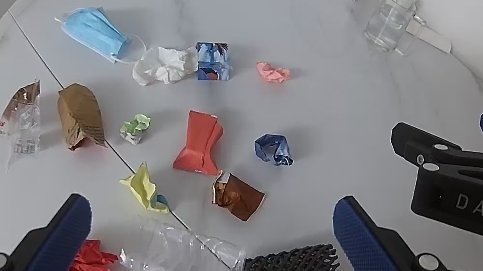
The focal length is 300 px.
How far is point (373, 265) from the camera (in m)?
0.080
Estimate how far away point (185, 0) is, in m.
0.583
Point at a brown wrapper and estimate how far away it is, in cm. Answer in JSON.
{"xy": [78, 107], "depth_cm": 35.9}
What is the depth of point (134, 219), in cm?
33.1
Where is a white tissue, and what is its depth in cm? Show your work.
Pixel: (166, 65)
Edge pixels: (133, 67), (197, 61)
Span in pixels = √((197 - 133)² + (67 - 61)²) = 64 px
Physical span ≈ 9.7 cm
Distance = focal length × physical span / span in pixels = 300 × 9.7 / 64 = 45.5 cm
